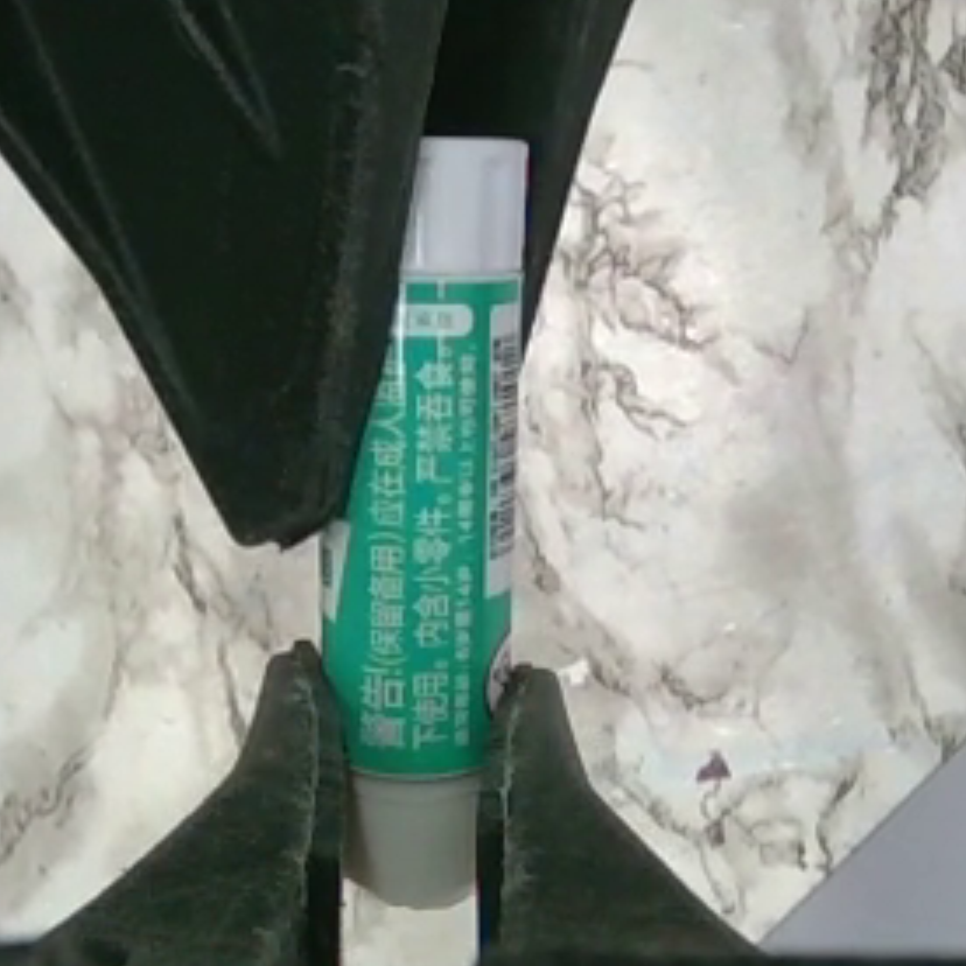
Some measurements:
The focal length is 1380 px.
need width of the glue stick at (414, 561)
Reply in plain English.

The true width of the glue stick at (414, 561) is 16 millimetres.

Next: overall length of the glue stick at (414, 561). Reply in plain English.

The actual length of the glue stick at (414, 561) is close to 73 millimetres.

